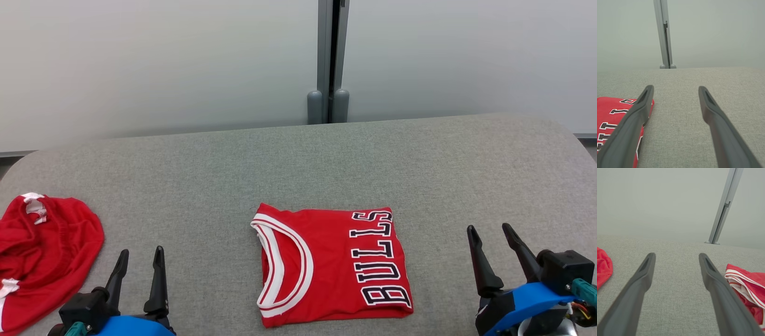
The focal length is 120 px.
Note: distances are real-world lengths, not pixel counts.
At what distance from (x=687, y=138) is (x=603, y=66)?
0.840 metres

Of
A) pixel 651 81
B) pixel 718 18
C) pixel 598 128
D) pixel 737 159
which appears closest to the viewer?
pixel 737 159

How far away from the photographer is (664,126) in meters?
0.233

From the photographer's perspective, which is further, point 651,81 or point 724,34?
point 724,34

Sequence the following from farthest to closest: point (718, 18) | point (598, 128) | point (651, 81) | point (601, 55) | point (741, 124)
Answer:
point (601, 55) → point (718, 18) → point (651, 81) → point (741, 124) → point (598, 128)

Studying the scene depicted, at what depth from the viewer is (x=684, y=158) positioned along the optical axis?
188 mm

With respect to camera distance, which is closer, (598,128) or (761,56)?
(598,128)

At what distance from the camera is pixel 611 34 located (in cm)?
65.2

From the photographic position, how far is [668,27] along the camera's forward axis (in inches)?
24.37

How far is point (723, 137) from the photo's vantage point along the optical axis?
6.4 centimetres

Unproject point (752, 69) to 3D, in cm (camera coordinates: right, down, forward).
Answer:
(26.9, -5.6, 43.6)

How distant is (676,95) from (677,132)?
0.108m

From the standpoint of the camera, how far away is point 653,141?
0.690 ft

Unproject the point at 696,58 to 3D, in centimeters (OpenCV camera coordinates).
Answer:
(9.3, -16.2, 71.0)

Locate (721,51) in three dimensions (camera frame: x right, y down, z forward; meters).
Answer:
(0.239, -0.193, 0.671)

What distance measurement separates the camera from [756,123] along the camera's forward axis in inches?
9.24

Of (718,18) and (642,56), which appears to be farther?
(642,56)

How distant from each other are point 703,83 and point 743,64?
490mm

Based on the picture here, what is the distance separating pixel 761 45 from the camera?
0.635m

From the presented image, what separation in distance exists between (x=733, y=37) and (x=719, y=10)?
16.1 centimetres

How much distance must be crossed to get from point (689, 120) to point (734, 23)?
57.6 centimetres

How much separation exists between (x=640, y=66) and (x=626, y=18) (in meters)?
0.293

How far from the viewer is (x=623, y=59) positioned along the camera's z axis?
746mm
